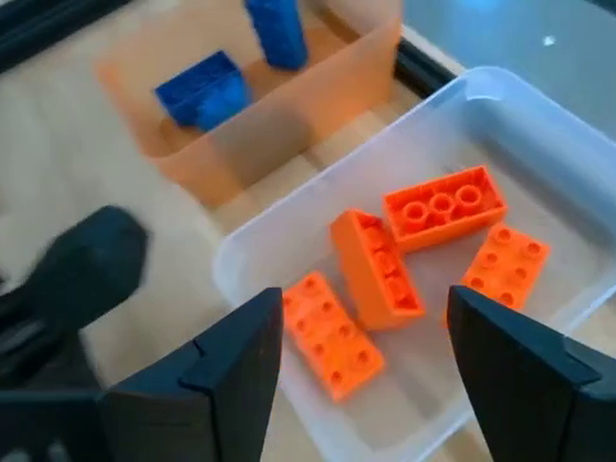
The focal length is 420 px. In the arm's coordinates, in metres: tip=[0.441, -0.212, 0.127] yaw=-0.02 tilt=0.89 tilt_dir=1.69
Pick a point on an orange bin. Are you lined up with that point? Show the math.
Orange bin: at (336, 64)
Spot straight below the gripper: (393, 387)
Offset right in the picture ≈ -0.020 m
Offset up in the picture ≈ 0.176 m
Picture right, in the arm's axes = (cos(yaw), sin(yaw)) = (cos(-0.02), sin(-0.02)) = (1.000, -0.020)
Picture up, in the arm's axes = (-sin(yaw), cos(yaw)) = (0.020, 1.000)
Move = offset right × picture right + offset up × picture up = -0.020 × (1.000, -0.020) + 0.176 × (0.020, 1.000) = (-0.016, 0.176) m
New position = tip + move = (0.441, -0.212) + (-0.016, 0.176) = (0.425, -0.036) m
Length of the move = √((-0.016)² + 0.176²) = 0.177 m
Lined up (within 0.02 m)? 0.177 ≥ 0.02, so no
